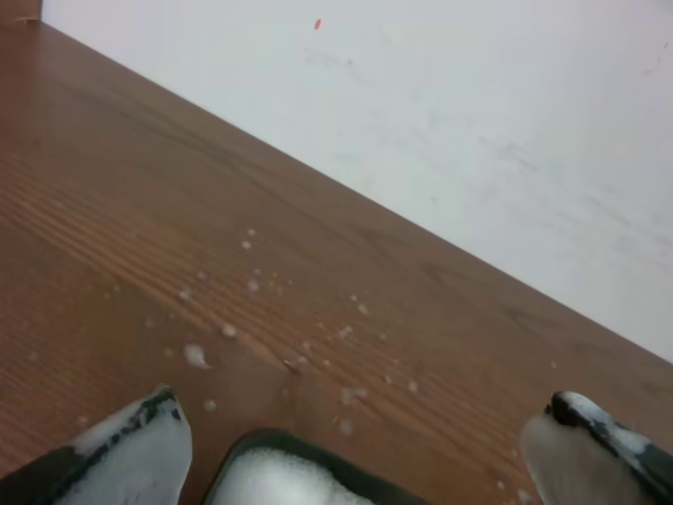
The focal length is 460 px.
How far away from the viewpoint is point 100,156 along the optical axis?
43.9 centimetres

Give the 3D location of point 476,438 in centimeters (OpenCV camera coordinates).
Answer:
(10.9, 14.4, 34.6)

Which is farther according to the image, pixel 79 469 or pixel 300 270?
pixel 300 270

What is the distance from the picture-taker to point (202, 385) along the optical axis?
0.289m

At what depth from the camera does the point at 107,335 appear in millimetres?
290

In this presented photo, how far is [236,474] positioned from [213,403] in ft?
0.171

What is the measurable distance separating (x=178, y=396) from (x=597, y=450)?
247mm

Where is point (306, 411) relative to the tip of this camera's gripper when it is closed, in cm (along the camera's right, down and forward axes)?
(-2.4, 7.2, 20.9)

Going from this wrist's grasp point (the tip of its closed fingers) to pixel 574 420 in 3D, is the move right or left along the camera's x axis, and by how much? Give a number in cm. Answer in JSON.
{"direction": "right", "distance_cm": 4.3}

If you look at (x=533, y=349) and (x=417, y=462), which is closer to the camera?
(x=417, y=462)

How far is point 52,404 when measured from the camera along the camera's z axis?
9.61 inches

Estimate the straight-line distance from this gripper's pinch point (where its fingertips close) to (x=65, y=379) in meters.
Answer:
0.226

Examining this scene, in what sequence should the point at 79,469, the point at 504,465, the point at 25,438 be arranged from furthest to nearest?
the point at 504,465
the point at 25,438
the point at 79,469

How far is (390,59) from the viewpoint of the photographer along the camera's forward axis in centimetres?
53.4

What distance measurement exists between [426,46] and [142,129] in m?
0.333

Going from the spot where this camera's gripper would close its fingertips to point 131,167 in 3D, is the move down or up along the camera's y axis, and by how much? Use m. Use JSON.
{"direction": "up", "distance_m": 0.115}

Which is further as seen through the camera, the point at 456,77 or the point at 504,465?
the point at 456,77

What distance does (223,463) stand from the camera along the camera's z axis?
250 mm

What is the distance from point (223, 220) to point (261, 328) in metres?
0.137

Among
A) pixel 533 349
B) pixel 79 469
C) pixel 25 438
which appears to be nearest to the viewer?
pixel 79 469

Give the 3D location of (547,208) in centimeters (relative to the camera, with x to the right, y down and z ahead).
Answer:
(27.2, -5.7, 57.0)

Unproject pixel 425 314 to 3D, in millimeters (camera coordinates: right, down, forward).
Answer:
(90, 63, 455)

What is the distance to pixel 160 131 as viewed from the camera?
20.68 inches

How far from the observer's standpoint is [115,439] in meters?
0.079

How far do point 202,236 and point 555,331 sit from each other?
42.6cm

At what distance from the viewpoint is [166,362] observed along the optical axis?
292 millimetres

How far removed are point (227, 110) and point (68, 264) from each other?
13.78 inches
